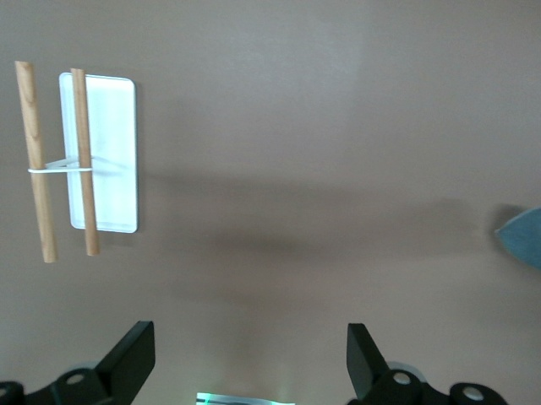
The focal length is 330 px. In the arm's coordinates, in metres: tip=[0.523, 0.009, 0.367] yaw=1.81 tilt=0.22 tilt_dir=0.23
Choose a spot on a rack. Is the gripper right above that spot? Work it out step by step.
Rack: pixel (114, 156)
Where the gripper would land: (266, 176)
Error right in the image ≈ -0.232 m
Error up in the image ≈ 0.036 m
Image right, in the arm's axes = (cos(yaw), sin(yaw)) = (cos(1.81), sin(1.81)) = (-0.237, 0.972)
Image up, in the arm's axes = (-sin(yaw), cos(yaw)) = (-0.972, -0.237)
Move = error right × image right + error up × image up = -0.232 × (-0.237, 0.972) + 0.036 × (-0.972, -0.237) = (0.020, -0.234) m
New position = tip + move = (0.523, 0.009) + (0.020, -0.234) = (0.543, -0.225) m
Length of the move = √(0.020² + (-0.234)²) = 0.235 m
Lined up (within 0.02 m)? 0.235 ≥ 0.02, so no
